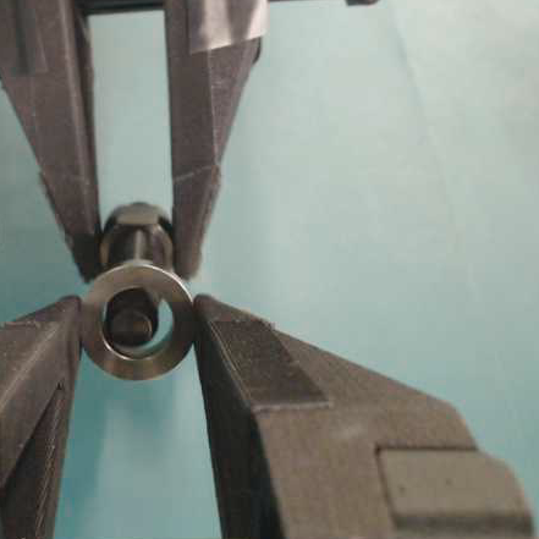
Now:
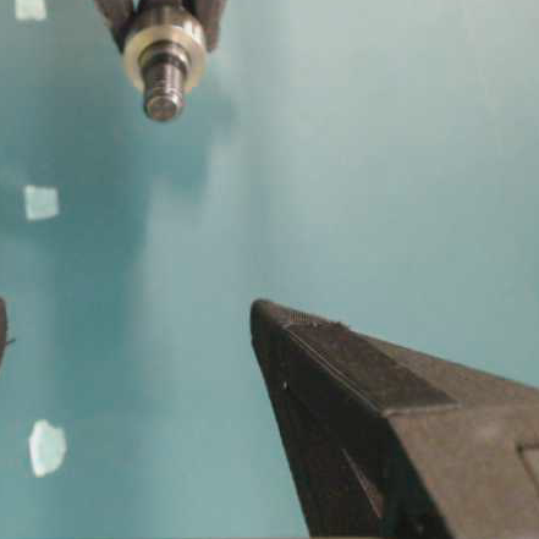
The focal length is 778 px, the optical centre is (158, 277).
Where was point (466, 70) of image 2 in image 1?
[482, 316]
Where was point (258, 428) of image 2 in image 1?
out of view
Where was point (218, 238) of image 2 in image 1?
[187, 522]
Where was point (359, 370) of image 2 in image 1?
on the gripper
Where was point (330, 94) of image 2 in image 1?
[327, 337]
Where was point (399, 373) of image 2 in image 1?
on the gripper
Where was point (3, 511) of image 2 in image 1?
out of view
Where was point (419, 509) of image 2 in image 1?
on the gripper
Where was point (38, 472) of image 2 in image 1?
out of view
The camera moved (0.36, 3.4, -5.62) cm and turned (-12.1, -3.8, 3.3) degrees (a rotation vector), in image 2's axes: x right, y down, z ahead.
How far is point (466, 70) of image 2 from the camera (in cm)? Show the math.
Same point in image 1: (482, 316)
Lens distortion: small
Corrected for the turn = (482, 316) rotated by (12.1, 3.8, -3.3) degrees = (547, 128)
Shift in x = 547 - 466 = 81 px
Pixels from centre = 547 - 158 = 389 px
Depth = (focal length * move right - pixels from centre * move ahead) / shift = (778 * 0.36 - 389 * (-5.62)) / 81 = (280.08 - (-2186.18)) / 81 = 2466.26 / 81 = 30.4 cm
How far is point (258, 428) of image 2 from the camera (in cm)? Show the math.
Same point in image 1: out of view, so can't triangulate
Estimated depth ≈ 25.6 cm
